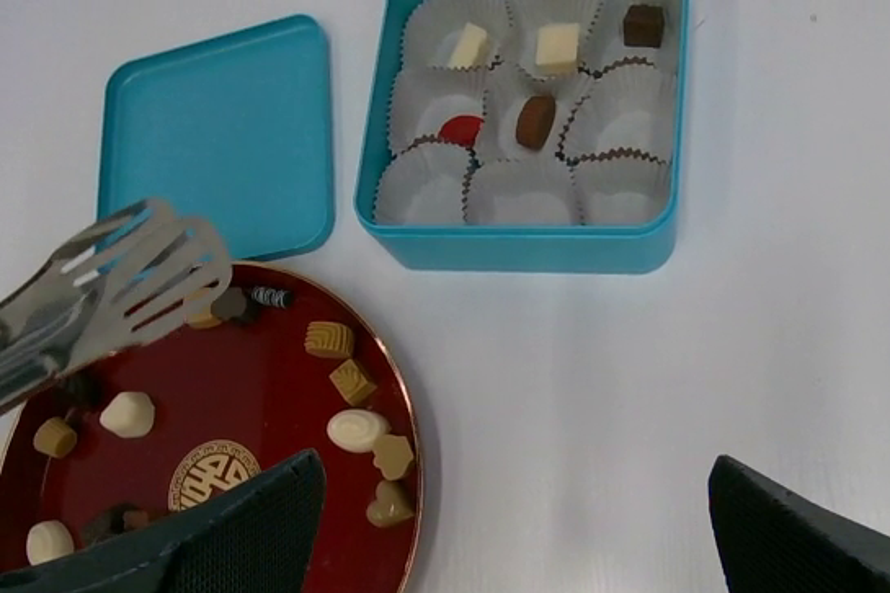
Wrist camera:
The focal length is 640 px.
Between the teal box at (492, 249) and the red plate at (240, 384), the closer to the fingers is the teal box.
